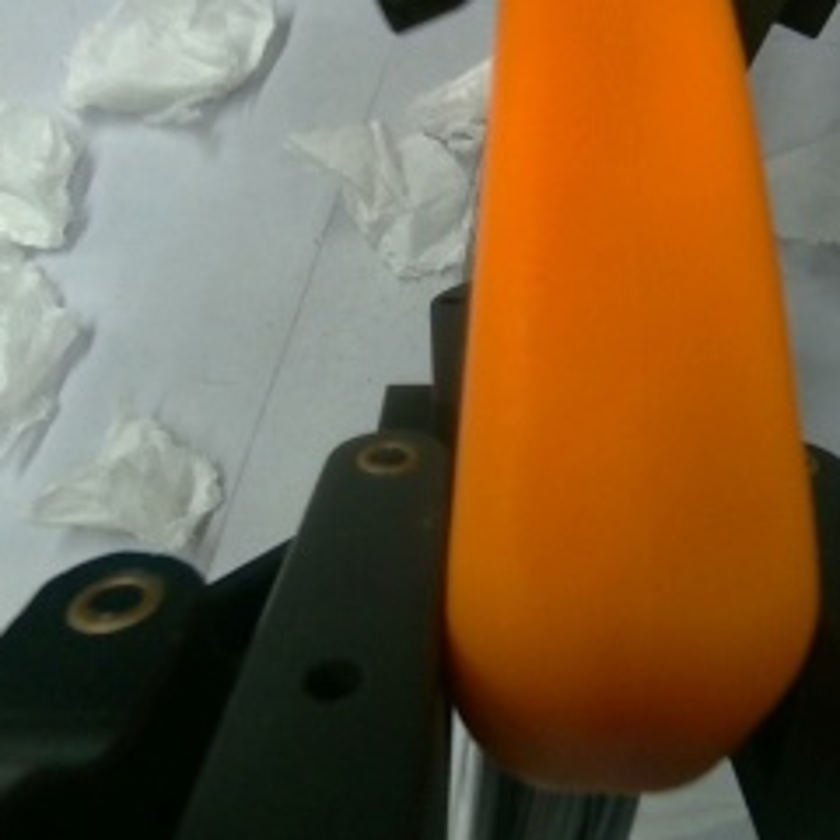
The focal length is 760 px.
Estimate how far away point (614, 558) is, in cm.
6.1
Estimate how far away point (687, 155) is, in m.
0.074
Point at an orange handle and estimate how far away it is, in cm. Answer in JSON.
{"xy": [635, 568], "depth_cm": 6.1}
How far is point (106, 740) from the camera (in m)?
0.052
